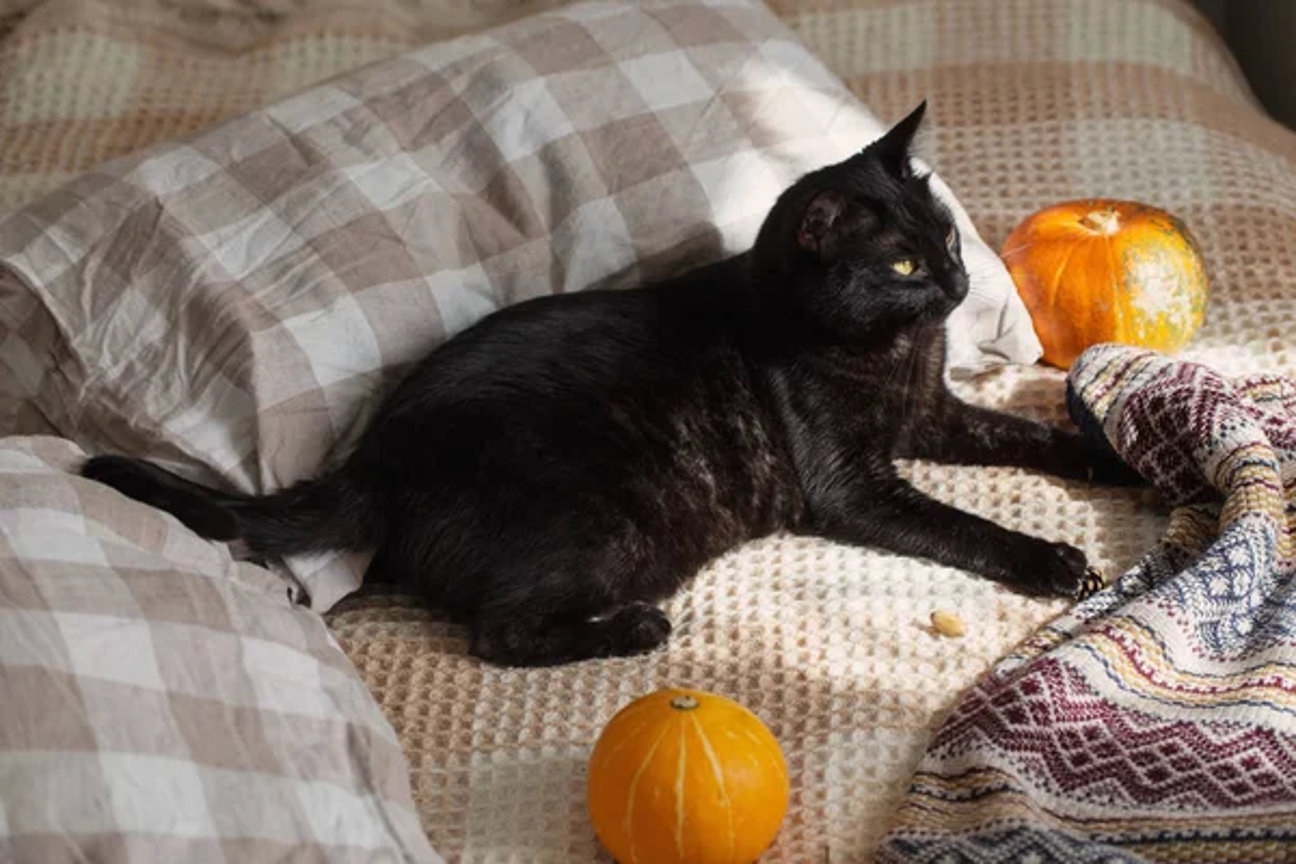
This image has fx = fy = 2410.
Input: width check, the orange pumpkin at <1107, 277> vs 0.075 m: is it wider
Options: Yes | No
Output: Yes
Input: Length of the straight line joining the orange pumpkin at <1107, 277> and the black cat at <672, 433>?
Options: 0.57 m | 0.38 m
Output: 0.38 m
